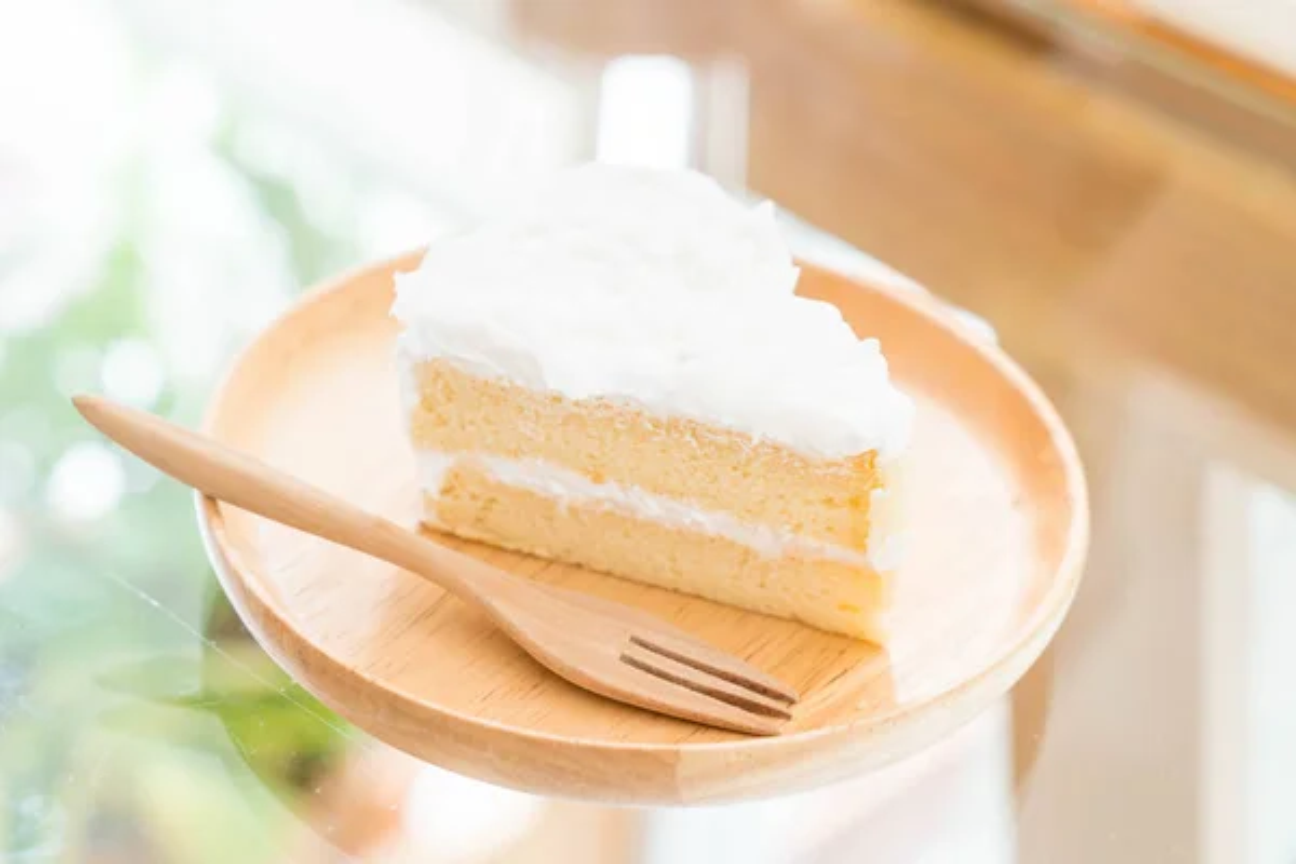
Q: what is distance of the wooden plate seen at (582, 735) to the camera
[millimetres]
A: 486 millimetres
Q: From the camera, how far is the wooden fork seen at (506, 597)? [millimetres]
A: 507 millimetres
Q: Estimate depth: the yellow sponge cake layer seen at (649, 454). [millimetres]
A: 527 millimetres
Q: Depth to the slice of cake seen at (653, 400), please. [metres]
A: 0.515 metres
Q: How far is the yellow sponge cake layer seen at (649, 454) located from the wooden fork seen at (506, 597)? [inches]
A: 1.7 inches
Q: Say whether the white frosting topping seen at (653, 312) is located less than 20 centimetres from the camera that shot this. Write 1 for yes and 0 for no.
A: 0
